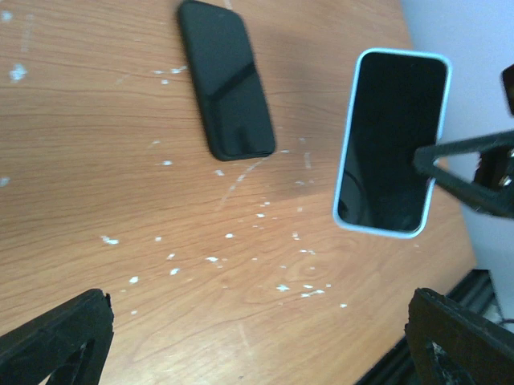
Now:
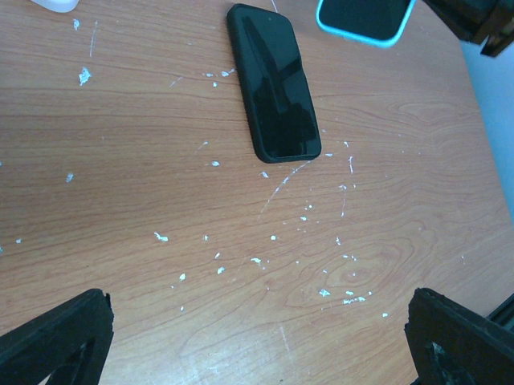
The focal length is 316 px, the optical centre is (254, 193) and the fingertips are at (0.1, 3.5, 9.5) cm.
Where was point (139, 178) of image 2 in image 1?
[84, 181]
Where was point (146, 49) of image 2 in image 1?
[88, 44]
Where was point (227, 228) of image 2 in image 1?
[181, 229]
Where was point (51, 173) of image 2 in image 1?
out of view
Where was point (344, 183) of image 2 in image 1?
[300, 179]
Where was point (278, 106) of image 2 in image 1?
[232, 104]
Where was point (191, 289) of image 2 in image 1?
[144, 292]
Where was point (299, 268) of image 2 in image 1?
[256, 265]
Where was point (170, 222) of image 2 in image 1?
[119, 225]
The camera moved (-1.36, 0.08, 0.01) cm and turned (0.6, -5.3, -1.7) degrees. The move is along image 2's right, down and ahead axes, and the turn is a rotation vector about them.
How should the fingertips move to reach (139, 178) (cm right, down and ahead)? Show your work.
Match in image 1: (84, 181)
Lens distortion: small
Without the rotation = (84, 181) rotated by (-0.6, 5.3, 1.7) degrees = (120, 180)
Parallax in x = 120 - 139 = -19 px
Pixels from centre = 120 - 254 = -134 px
Depth = (focal length * move right - pixels from centre * move ahead) / parallax = (316 * (-1.36) - (-134) * 0.01) / (-19) = (-429.76 - (-1.34)) / (-19) = -428.42 / (-19) = 22.5 cm
Right of the camera = (x - centre x) * depth / focal length = (139 - 254) * 22.5 / 316 = -8.2 cm
Down from the camera = (y - centre y) * depth / focal length = (178 - 193) * 22.5 / 316 = -1.1 cm
From the fingertips = (right, down, depth) - fingertips = (-8.2, -1.1, 22.5) - (0.1, 3.5, 9.5) = (-8.3, -4.6, 13.0) cm
Between the fingers? no
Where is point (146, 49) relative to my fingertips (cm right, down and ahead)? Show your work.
Match in image 1: (88, 44)
Lens distortion: small
Without the rotation = (88, 44) rotated by (-0.6, 5.3, 1.7) degrees = (128, 50)
Parallax in x = 128 - 146 = -18 px
Pixels from centre = 128 - 254 = -126 px
Depth = (focal length * move right - pixels from centre * move ahead) / parallax = (316 * (-1.36) - (-126) * 0.01) / (-18) = (-429.76 - (-1.26)) / (-18) = -428.5 / (-18) = 23.8 cm
Right of the camera: about -8.2 cm
Down from the camera: about -11.0 cm
From the fingertips = (right, down, depth) - fingertips = (-8.2, -11.0, 23.8) - (0.1, 3.5, 9.5) = (-8.3, -14.5, 14.3) cm
Between the fingers? no
